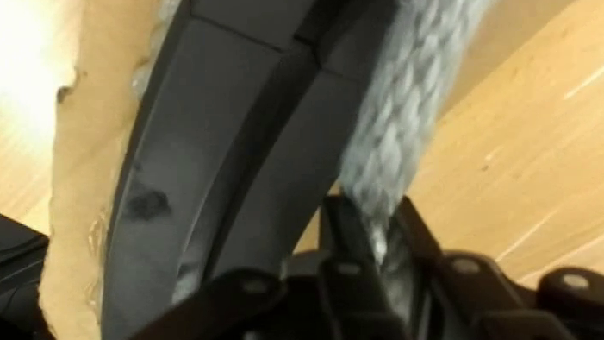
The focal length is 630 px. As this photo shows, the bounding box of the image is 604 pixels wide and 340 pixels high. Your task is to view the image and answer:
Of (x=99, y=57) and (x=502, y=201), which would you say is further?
(x=502, y=201)

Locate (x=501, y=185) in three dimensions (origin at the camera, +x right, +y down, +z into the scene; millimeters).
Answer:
(100, 8, 326)

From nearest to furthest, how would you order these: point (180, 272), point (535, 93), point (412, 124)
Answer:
point (412, 124), point (180, 272), point (535, 93)

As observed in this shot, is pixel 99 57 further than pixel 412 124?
Yes

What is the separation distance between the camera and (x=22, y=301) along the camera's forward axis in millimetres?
1658

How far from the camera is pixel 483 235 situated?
349mm

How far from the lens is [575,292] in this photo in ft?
0.398

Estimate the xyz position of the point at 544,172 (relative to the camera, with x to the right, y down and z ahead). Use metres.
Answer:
(0.120, 0.002, 0.325)

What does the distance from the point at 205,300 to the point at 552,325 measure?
0.058 m

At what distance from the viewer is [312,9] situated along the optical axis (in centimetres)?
16.8

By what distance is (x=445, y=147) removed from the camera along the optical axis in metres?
0.304

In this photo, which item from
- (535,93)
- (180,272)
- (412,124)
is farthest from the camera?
(535,93)

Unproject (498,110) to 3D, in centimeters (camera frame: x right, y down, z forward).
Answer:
(8.8, -2.7, 29.5)

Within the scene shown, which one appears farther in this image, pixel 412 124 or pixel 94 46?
pixel 94 46

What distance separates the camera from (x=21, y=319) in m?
1.702

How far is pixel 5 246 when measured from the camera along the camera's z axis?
1.536m

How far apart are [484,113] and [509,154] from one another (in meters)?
0.031

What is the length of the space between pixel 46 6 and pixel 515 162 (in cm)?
22.2

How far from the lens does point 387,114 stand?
0.489 feet

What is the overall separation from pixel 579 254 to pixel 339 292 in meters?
0.304

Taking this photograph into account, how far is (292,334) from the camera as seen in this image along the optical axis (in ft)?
0.387

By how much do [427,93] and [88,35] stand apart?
0.434 ft

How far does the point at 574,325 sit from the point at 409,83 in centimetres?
6.2
